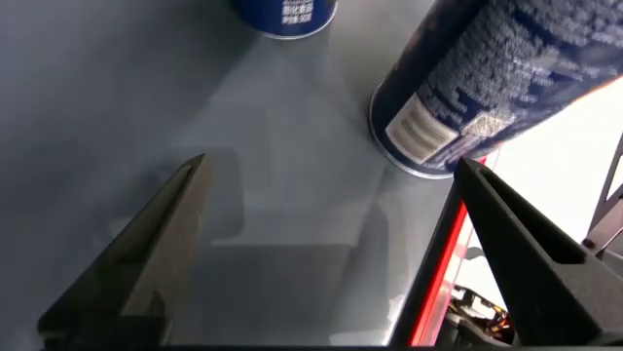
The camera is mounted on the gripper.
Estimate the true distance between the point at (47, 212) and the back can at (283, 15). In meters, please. 0.15 m
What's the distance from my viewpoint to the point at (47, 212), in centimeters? 14 cm
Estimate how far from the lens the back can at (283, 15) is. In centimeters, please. 17 cm
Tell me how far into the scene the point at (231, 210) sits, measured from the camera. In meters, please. 0.15 m
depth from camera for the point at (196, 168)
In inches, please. 4 in
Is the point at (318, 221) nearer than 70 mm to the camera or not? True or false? False
